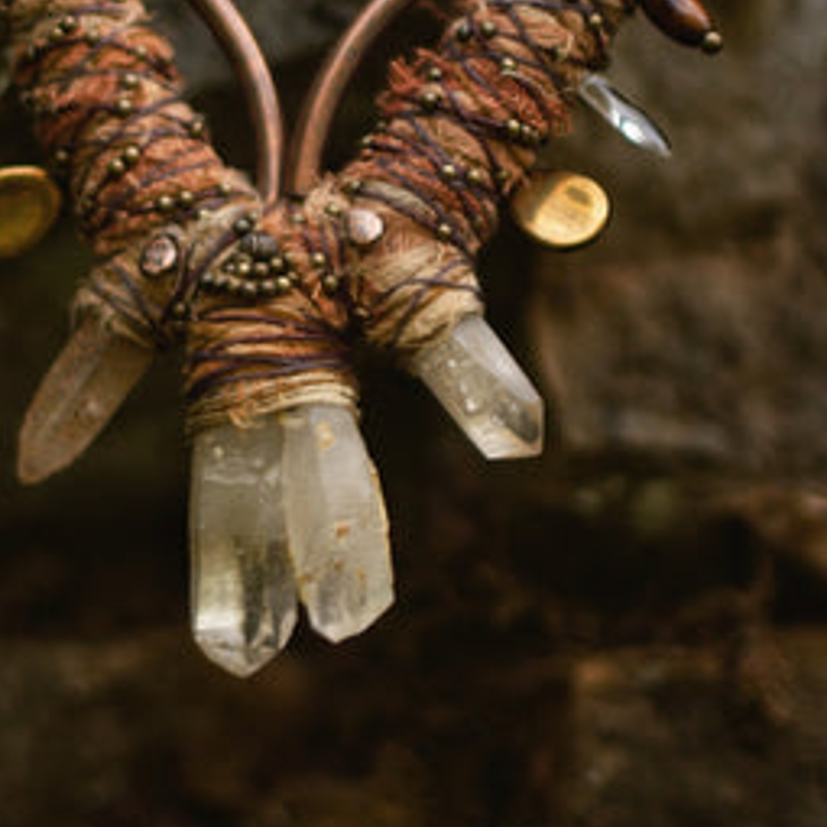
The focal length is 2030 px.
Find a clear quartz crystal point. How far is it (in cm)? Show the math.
Pixel: (241, 546)
Edges: (238, 426), (244, 676)
Size in pixels = sqrt((244 - 238)^2 + (676 - 426)^2) = 250 px
True size ≈ 3.7 cm
Depth = focal length * true size / size in pixels = 2030 * 3.7 / 250 = 30.0 cm
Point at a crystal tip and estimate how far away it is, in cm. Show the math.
Pixel: (481, 390)
Edges: (439, 335), (530, 455)
Size in pixels = sqrt((530 - 439)^2 + (455 - 335)^2) = 151 px
True size ≈ 2.3 cm
Depth = focal length * true size / size in pixels = 2030 * 2.3 / 151 = 30.9 cm
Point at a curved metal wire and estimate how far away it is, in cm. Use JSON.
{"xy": [218, 24], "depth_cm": 32.7}
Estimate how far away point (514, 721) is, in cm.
40.6
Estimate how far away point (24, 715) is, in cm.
41.9
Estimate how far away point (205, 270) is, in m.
0.303
